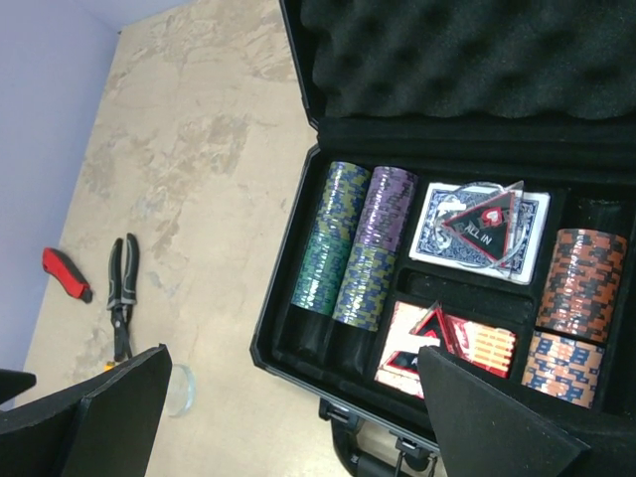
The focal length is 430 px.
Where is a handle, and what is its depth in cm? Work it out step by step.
Location: (133, 255)
Endpoints: (128, 304), (133, 234)
Apparent size = √((133 − 128)² + (304 − 234)²) = 70 px
Physical size ≈ 10.0 cm
Depth = focal length × physical size ÷ apparent size = 430 × 10.0 ÷ 70 = 61.4 cm
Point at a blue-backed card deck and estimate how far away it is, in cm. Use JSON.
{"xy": [437, 248], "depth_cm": 34.0}
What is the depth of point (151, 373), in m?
0.12
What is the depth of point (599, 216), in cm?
29.8
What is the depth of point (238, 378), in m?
0.46
